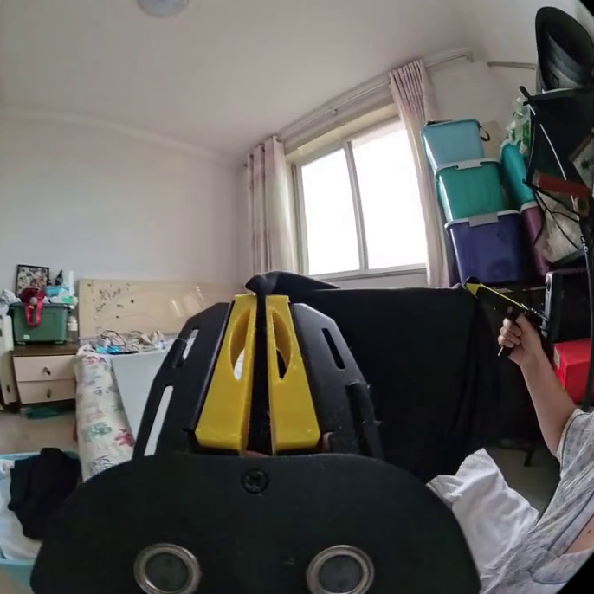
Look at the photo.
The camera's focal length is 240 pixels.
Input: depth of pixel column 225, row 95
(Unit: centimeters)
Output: 299.0 centimeters
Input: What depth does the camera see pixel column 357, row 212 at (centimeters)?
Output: 362.5 centimeters
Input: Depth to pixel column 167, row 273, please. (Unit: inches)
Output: 144.3 inches
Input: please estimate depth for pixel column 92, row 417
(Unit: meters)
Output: 0.843 meters
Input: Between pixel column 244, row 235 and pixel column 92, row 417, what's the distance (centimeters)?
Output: 425.8 centimeters
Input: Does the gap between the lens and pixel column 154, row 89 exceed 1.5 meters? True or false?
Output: true
